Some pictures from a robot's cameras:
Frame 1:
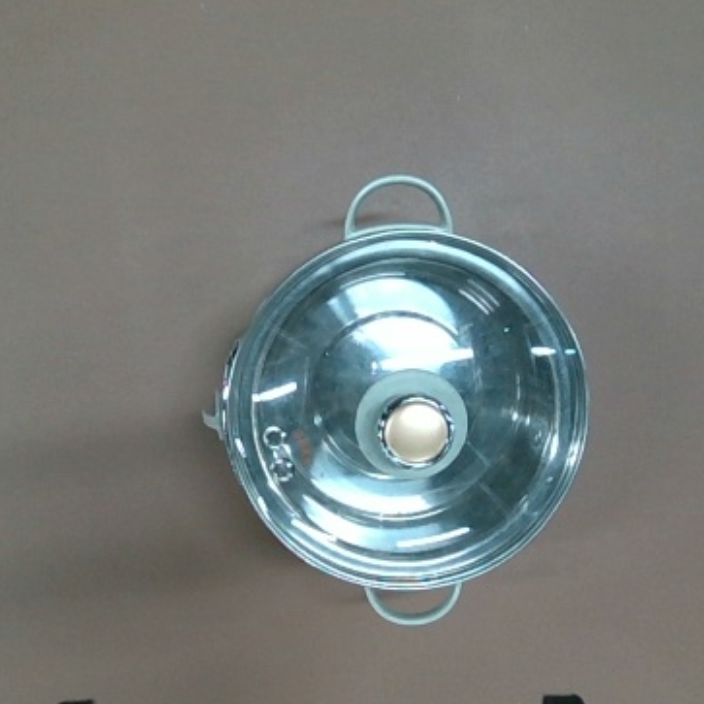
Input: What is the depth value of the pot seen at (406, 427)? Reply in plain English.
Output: Somewhere near 44.3 centimeters.
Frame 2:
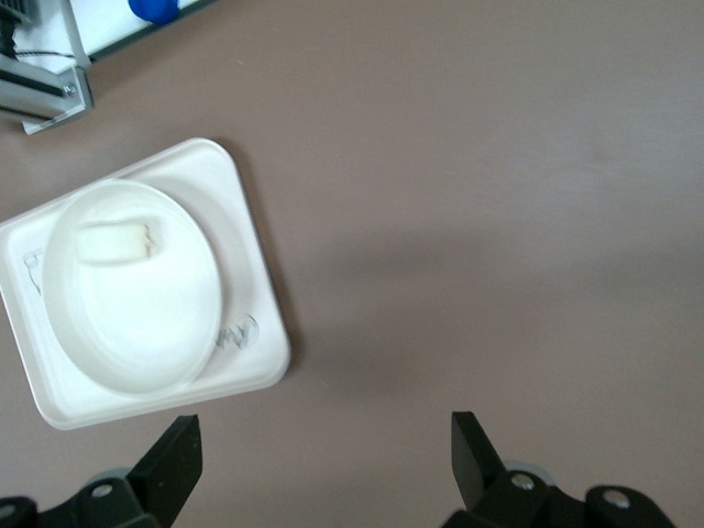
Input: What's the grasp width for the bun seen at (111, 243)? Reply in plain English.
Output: I'd put it at 3.6 centimeters.
